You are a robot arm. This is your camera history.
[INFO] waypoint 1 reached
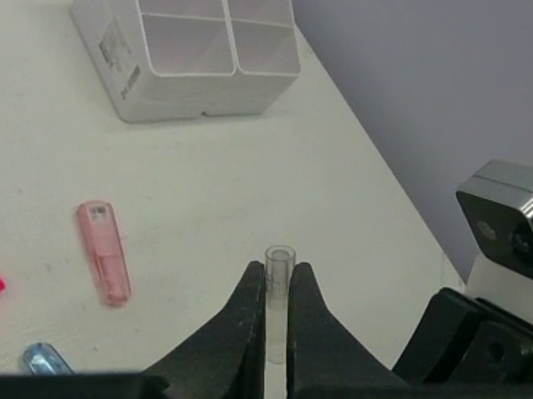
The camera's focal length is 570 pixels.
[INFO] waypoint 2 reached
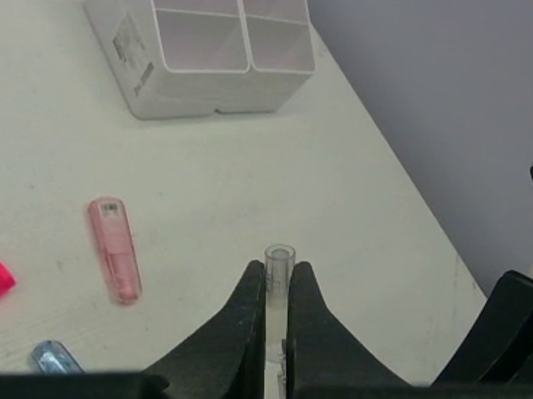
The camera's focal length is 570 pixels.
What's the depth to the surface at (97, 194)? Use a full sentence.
Looking through the camera, the surface at (97, 194) is about 461 millimeters away.
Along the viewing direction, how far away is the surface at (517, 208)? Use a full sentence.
The surface at (517, 208) sits 680 millimeters from the camera.
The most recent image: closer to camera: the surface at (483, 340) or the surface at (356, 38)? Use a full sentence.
Of the surface at (483, 340) and the surface at (356, 38), the lower depth value goes to the surface at (483, 340).
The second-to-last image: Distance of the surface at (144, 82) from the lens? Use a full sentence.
The camera depth at the surface at (144, 82) is 487 millimeters.
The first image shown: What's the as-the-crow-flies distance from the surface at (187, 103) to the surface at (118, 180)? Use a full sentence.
As the crow flies, the surface at (187, 103) to the surface at (118, 180) is 106 millimeters.
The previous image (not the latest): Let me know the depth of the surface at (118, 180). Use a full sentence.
The distance from the camera to the surface at (118, 180) is 492 millimeters.
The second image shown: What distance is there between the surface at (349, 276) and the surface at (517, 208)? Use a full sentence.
distance from the surface at (349, 276) to the surface at (517, 208) is roughly 262 millimeters
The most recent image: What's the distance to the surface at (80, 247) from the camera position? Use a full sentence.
In camera coordinates, the surface at (80, 247) has a depth of 430 millimeters.
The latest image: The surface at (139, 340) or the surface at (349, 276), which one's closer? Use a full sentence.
Comparing the surface at (349, 276) and the surface at (139, 340), the smaller distance from the camera belongs to the surface at (139, 340).
